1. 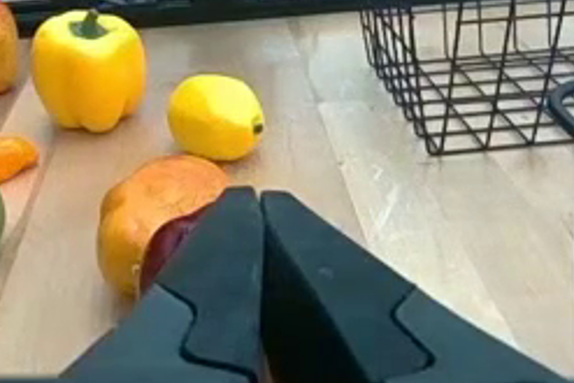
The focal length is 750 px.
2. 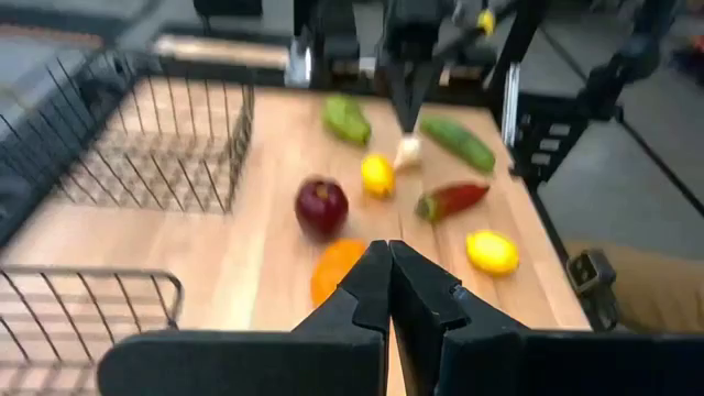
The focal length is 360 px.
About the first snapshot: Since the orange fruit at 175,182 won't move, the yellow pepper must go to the right in the image to meet it.
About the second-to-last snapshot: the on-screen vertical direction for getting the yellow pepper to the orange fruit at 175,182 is down
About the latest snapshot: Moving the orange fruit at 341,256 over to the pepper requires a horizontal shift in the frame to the right.
